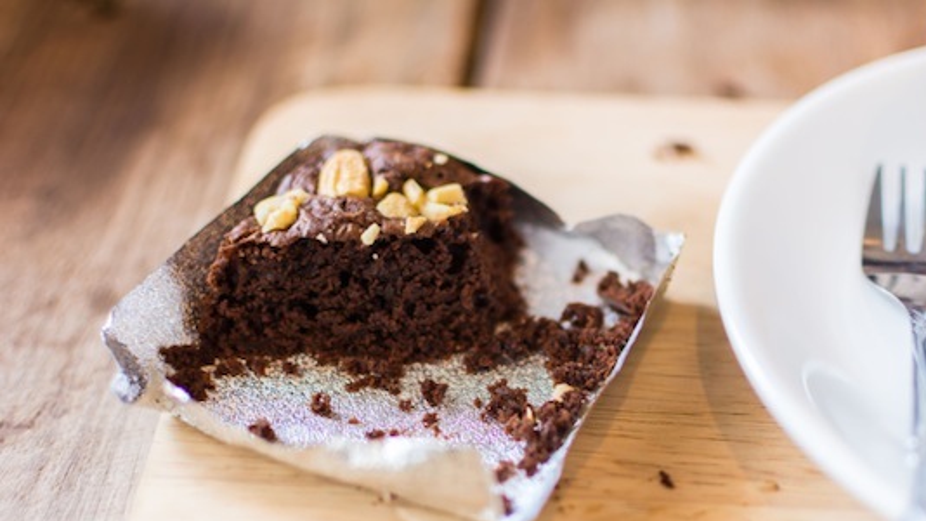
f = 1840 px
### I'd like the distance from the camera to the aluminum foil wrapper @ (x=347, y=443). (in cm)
about 34.6 cm

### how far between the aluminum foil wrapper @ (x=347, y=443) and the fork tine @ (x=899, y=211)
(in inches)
about 5.2 in

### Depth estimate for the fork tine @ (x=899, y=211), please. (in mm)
about 394 mm

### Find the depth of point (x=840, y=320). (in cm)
about 37.1 cm

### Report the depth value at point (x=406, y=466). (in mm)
about 339 mm

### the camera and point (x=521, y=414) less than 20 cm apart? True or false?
false

